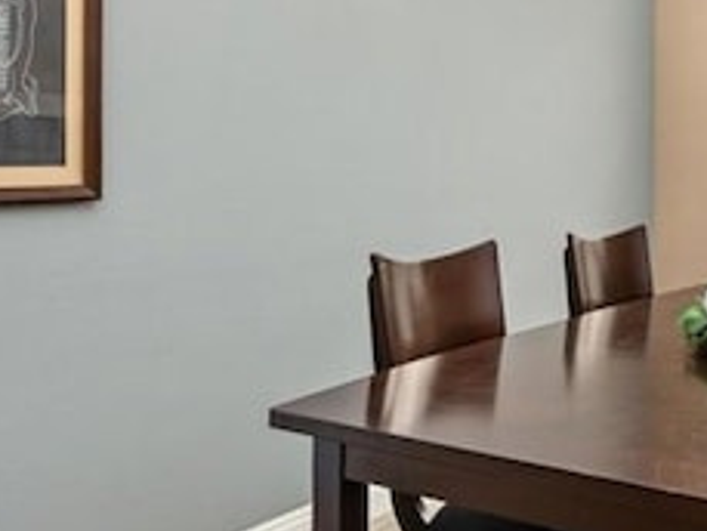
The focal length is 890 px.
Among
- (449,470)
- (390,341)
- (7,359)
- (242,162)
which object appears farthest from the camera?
(242,162)

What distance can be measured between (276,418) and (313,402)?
0.08 meters

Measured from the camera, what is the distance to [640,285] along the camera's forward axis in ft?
8.68

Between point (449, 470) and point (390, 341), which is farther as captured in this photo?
point (390, 341)

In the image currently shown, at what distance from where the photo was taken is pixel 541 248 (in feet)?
12.2

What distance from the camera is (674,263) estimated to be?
4362mm

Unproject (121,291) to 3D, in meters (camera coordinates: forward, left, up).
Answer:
(2.42, 0.53, -0.05)

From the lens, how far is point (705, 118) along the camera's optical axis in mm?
4165

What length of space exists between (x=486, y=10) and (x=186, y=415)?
1798 mm

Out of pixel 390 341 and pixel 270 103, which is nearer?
pixel 390 341

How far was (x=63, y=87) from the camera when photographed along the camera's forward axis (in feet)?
7.44

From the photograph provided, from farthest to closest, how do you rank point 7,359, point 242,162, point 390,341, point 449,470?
point 242,162, point 7,359, point 390,341, point 449,470

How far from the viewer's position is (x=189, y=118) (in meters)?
2.51

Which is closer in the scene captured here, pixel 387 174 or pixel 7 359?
pixel 7 359

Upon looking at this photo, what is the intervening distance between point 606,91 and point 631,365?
2601mm

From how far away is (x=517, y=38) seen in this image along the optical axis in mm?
3492

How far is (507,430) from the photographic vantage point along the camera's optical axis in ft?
4.43

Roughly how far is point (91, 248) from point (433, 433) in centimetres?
126

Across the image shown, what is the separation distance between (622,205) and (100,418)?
103 inches

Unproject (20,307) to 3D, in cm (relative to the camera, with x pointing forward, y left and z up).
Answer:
(225, 69, -8)

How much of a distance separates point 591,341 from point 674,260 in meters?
2.68

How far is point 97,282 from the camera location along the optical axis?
2.37m
